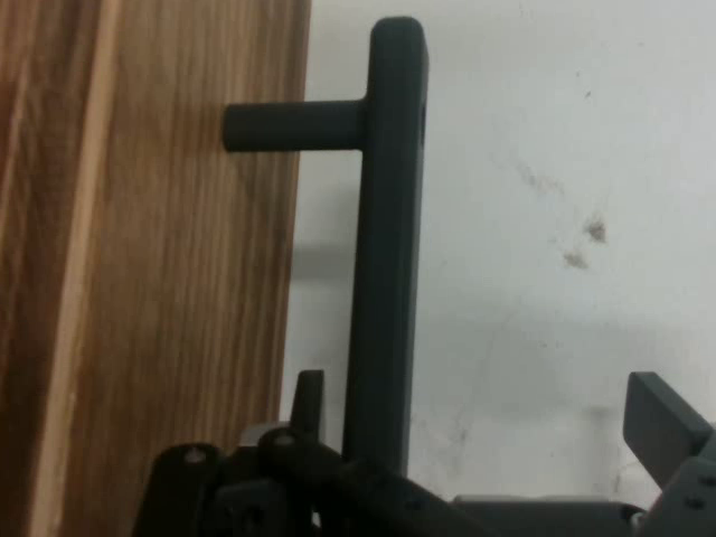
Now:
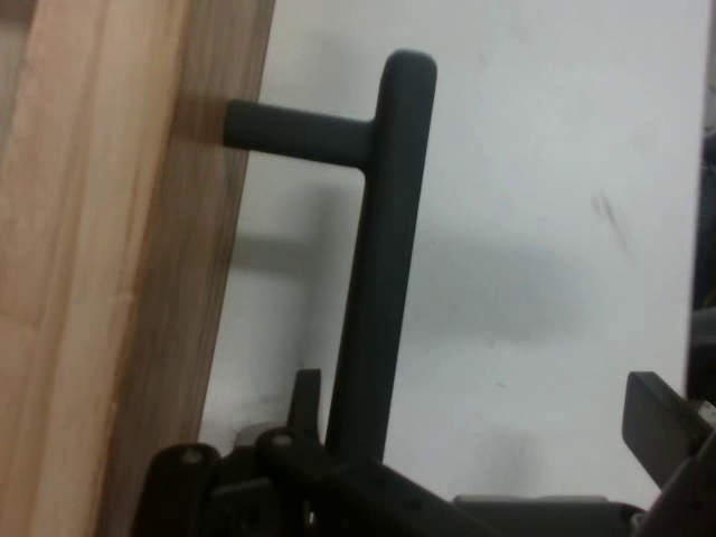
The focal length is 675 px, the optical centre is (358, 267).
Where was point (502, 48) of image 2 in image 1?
out of view
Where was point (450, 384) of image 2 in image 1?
out of view
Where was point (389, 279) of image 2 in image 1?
moved
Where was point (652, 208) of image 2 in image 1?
out of view
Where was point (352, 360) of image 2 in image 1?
moved
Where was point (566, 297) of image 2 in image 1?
out of view
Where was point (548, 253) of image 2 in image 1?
out of view
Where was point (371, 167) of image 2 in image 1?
moved
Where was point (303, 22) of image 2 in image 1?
out of view
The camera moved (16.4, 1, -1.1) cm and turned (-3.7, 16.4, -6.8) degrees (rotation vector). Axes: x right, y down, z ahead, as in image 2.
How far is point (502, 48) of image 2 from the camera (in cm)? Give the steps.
In image 1: out of view, so can't triangulate
Depth by eye: about 26.7 cm
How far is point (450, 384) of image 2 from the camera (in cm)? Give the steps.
In image 1: out of view, so can't triangulate
Depth by eye: about 25.1 cm
